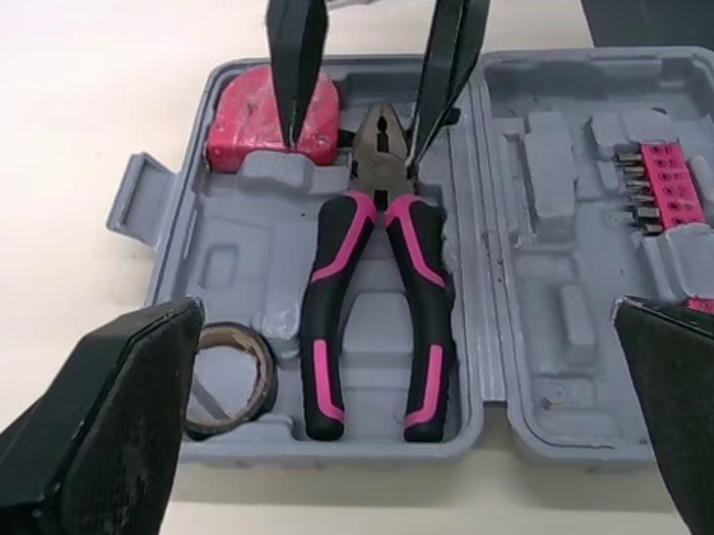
Input: What distance is the spot at <244, 296> from the camera at? Answer in cm. Digits only.
Output: 23.1
Input: I want to know how far the spot at <314, 122> is from the camera. Answer in cm. Digits only.
Output: 26.9
Input: Which of the spot at <231, 168> and the spot at <323, 466> is at the greater distance from the camera?
Output: spot at <231, 168>
Input: Checking: how far is the spot at <496, 232> from my camera right now? Answer in cm. Digits only.
Output: 22.8
